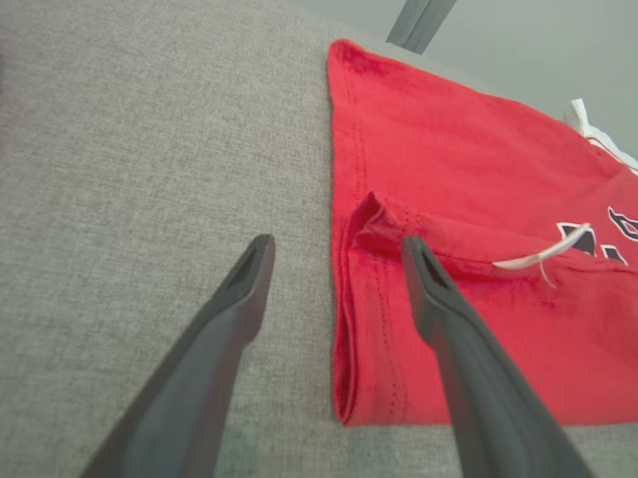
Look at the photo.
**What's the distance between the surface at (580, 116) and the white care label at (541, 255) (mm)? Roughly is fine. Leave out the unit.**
254

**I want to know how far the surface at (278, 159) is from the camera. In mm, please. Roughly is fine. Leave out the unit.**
156

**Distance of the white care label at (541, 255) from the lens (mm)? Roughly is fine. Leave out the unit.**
150

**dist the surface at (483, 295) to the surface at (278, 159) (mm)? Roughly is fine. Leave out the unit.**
117

